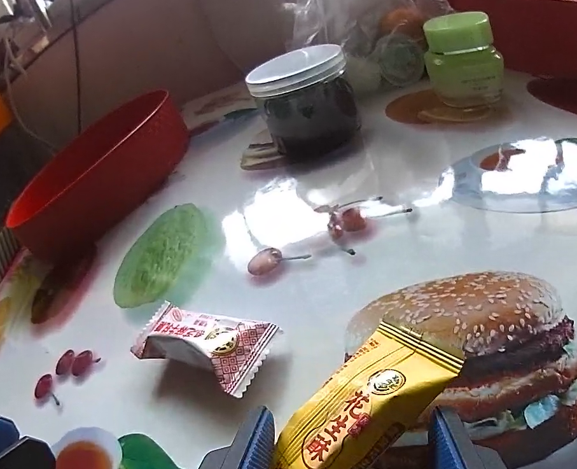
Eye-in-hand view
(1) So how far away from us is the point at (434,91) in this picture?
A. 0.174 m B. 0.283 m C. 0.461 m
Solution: B
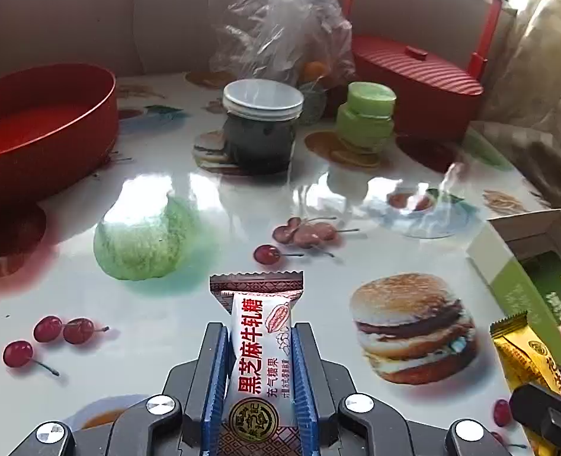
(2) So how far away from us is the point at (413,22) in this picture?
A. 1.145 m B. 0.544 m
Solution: B
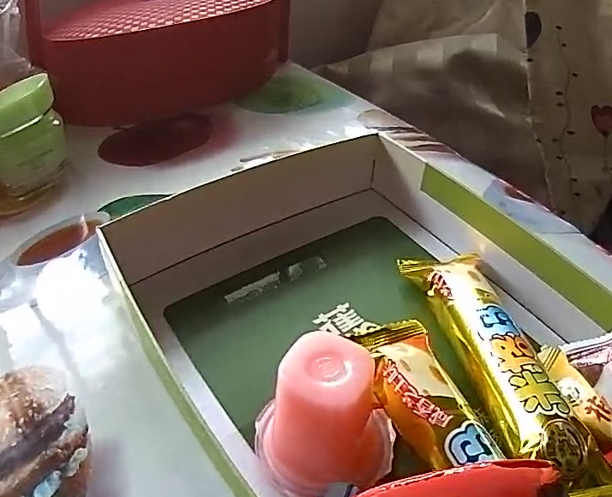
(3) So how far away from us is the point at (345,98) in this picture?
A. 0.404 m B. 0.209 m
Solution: A
